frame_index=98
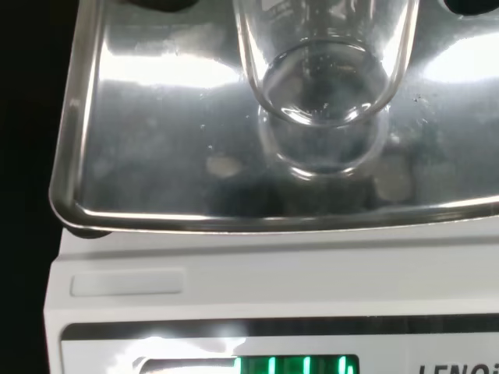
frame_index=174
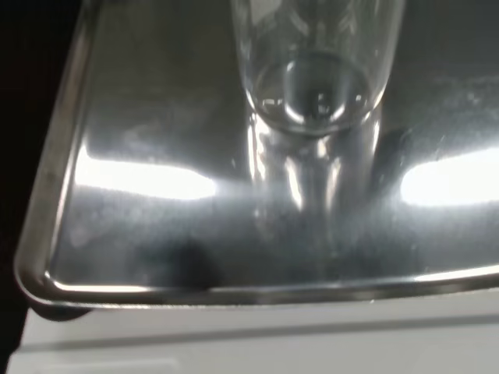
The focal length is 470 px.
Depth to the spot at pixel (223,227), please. Approx. 14.2 centimetres
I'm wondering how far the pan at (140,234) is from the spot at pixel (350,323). Approx. 6.7 centimetres
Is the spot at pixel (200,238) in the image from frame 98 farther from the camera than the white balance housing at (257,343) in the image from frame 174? Yes
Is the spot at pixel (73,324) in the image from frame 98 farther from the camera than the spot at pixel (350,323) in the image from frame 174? Yes
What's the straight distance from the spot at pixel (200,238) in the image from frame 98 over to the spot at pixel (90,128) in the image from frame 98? Approx. 5.7 centimetres
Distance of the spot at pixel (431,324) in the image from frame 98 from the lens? Approx. 15.4 centimetres
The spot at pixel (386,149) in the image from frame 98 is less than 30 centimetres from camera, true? Yes
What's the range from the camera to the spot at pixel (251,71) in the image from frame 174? Approx. 17.6 centimetres
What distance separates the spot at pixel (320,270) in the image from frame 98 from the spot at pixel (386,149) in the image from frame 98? Approx. 4.6 centimetres
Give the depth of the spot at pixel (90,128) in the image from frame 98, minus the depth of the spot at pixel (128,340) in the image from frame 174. 3.3 centimetres
